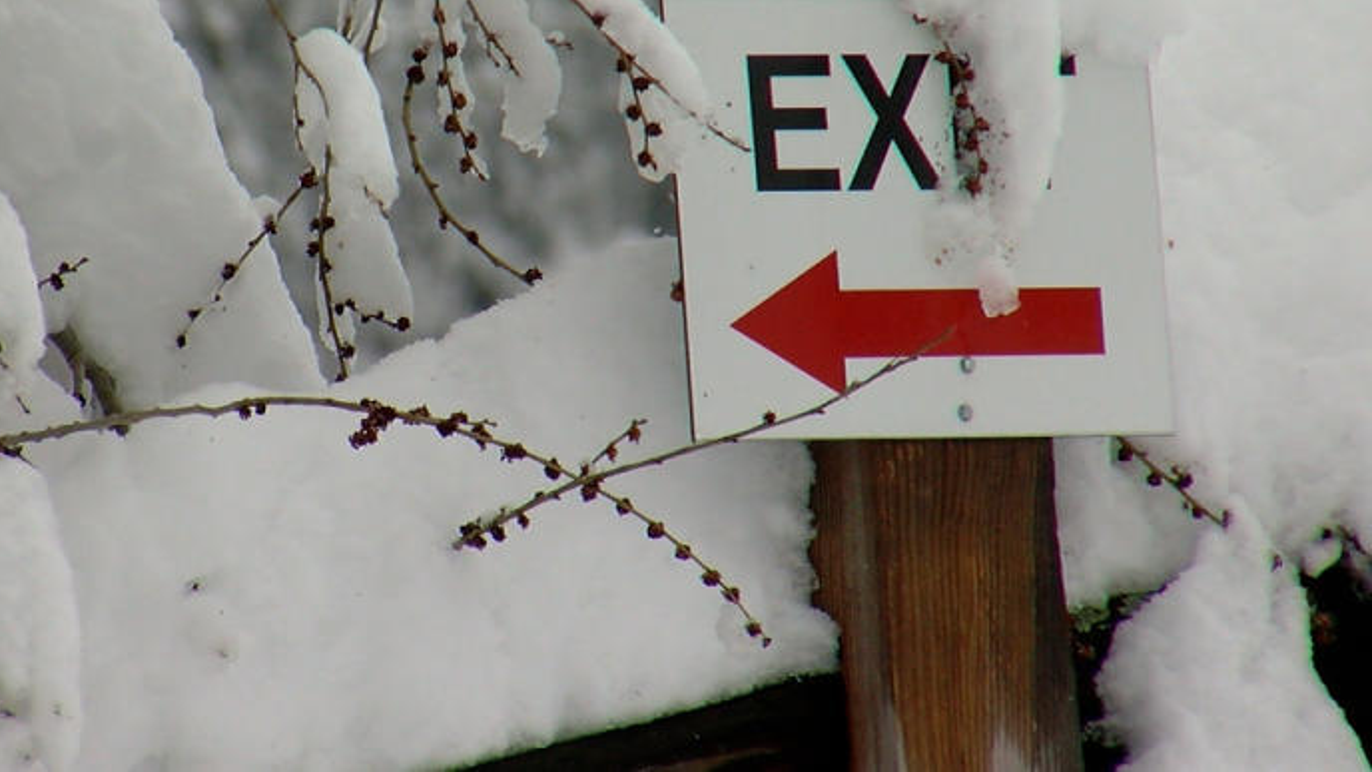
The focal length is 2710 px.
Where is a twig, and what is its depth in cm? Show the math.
Pixel: (694, 447)
Edges: (455, 543), (942, 340)
Apparent size = √((942 − 455)² + (543 − 340)²) = 528 px
Actual size ≈ 31.8 cm
Distance from the camera = focal length × actual size / apparent size = 2710 × 31.8 / 528 = 163.2 cm
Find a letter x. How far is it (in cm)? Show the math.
Pixel: (890, 122)
Edges: (864, 54), (914, 182)
Apparent size = √((914 − 864)² + (182 − 54)²) = 137 px
Actual size ≈ 8.4 cm
Distance from the camera = focal length × actual size / apparent size = 2710 × 8.4 / 137 = 166.2 cm
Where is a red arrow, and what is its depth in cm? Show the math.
Pixel: (914, 324)
Edges: (734, 324), (1101, 324)
Apparent size = 1101 − 734 = 367 px
Actual size ≈ 22.3 cm
Distance from the camera = focal length × actual size / apparent size = 2710 × 22.3 / 367 = 164.7 cm
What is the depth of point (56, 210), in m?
2.053
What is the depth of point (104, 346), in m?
2.043
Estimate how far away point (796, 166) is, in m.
1.652
